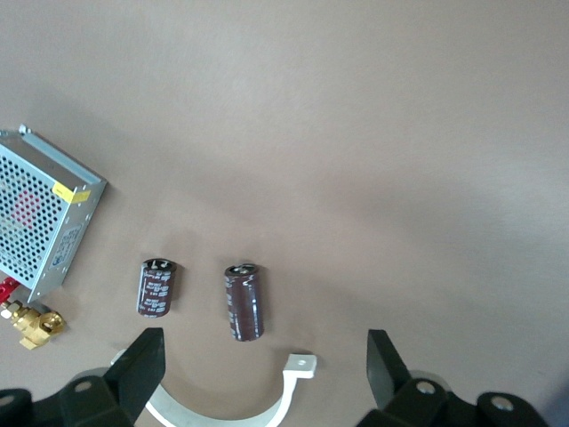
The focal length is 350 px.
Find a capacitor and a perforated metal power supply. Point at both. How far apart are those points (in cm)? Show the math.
Capacitor: pixel (242, 277), depth ≈ 29.0 cm
Perforated metal power supply: pixel (50, 193), depth ≈ 28.4 cm
Offset in the image plane ≈ 17.5 cm
Depth offset = 29.0 - 28.4 = 0.6 cm
Total distance = sqrt(offset in the image plane^2 + depth offset^2) = sqrt(17.5^2 + 0.6^2) = 17.5 cm
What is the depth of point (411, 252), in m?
0.28
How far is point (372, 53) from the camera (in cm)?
25.6
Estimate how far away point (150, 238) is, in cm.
32.2
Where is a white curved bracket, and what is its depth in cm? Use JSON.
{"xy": [163, 406], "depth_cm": 34.5}
